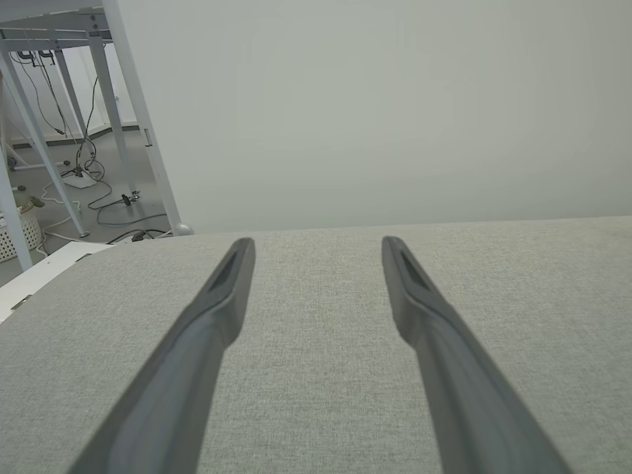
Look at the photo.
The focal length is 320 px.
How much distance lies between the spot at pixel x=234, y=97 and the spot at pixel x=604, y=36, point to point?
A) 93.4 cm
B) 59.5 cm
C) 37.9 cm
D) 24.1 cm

B) 59.5 cm

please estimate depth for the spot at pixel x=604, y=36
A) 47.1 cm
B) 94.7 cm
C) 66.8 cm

A) 47.1 cm

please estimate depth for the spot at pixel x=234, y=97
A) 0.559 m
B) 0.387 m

A) 0.559 m

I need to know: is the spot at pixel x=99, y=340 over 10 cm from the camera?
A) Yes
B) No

A) Yes

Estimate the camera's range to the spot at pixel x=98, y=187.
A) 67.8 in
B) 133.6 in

A) 67.8 in

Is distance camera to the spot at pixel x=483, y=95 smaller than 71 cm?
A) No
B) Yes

B) Yes

